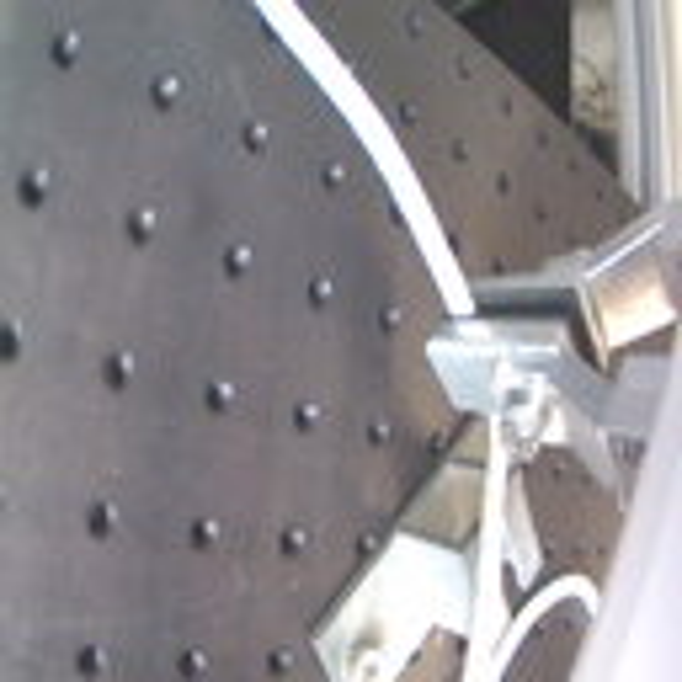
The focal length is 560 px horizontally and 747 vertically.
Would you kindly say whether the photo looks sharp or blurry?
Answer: The photo looks rather blurry and lacks fine detail.
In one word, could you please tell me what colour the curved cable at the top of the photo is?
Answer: White
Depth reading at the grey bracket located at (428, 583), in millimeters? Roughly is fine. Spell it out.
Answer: One hundred fifty-six millimetres
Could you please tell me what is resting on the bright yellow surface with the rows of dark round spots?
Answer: The surface with the rows of dark round spots is actually dark grey-brown, not bright yellow.
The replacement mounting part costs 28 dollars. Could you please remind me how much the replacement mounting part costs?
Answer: 28 dollars
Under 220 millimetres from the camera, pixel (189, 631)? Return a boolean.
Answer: True
